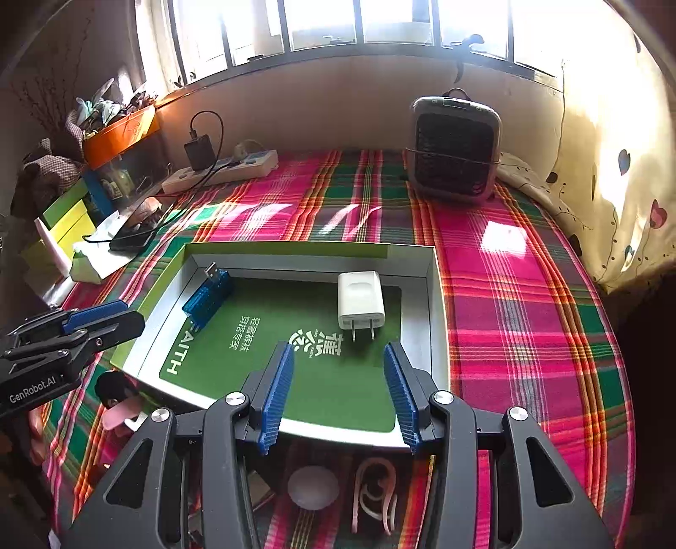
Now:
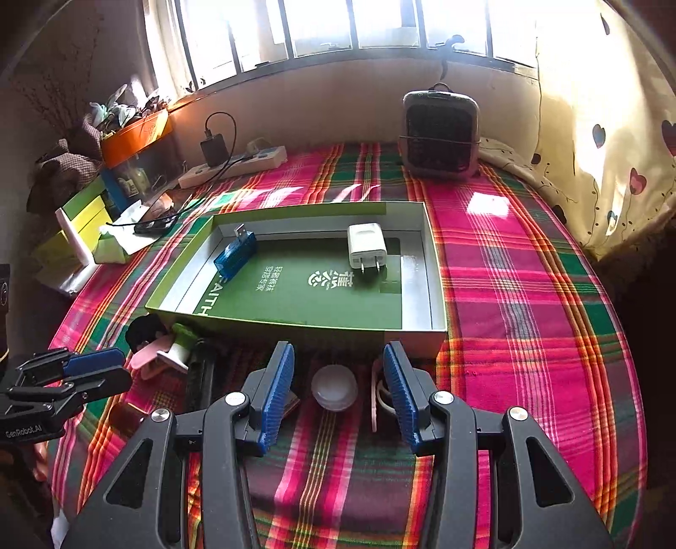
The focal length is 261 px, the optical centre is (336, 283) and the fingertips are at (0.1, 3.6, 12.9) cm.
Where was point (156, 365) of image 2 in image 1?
[127, 428]
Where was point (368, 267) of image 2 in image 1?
[360, 329]
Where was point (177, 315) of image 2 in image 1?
[140, 383]
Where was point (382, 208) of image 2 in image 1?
[382, 250]
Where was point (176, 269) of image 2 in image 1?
[146, 307]
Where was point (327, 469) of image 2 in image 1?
out of view
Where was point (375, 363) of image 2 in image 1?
[361, 467]
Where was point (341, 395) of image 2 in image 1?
[320, 496]
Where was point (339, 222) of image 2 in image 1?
[330, 263]
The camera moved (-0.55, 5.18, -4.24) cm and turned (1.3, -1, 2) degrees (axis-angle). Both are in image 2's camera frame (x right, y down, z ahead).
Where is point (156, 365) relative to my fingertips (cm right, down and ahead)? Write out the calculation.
Same point in image 1: (127, 428)
Lens distortion: too large to triangulate
Depth ≈ 17.7 cm
Right of the camera ≈ -15.4 cm
Down from the camera ≈ 7.1 cm
From the fingertips = (right, down, depth) - fingertips = (-15.4, 7.1, 17.7) - (0.1, 3.6, 12.9) = (-15.5, 3.5, 4.8) cm
Between the fingers? no
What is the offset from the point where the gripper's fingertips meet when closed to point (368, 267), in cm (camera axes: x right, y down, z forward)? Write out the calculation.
Same point in image 1: (360, 329)
Lens distortion: small
Without the rotation = (360, 329) rotated by (-1.3, 1, -2) degrees = (366, 334)
Parallax in y = 334 - 267 = 67 px
Pixels from centre = 334 - 283 = 51 px
Depth = (focal length * move down - pixels from centre * move ahead) / parallax = (261 * 5.18 - 51 * (-4.24)) / 67 = (1351.98 - (-216.24)) / 67 = 1568.22 / 67 = 23.4 cm
Right of the camera = (x - centre x) * depth / focal length = (368 - 336) * 23.4 / 261 = 2.9 cm
Down from the camera = (y - centre y) * depth / focal length = (267 - 283) * 23.4 / 261 = -1.4 cm
From the fingertips = (right, down, depth) - fingertips = (2.9, -1.4, 23.4) - (0.1, 3.6, 12.9) = (2.8, -5.0, 10.5) cm
Between the fingers? no
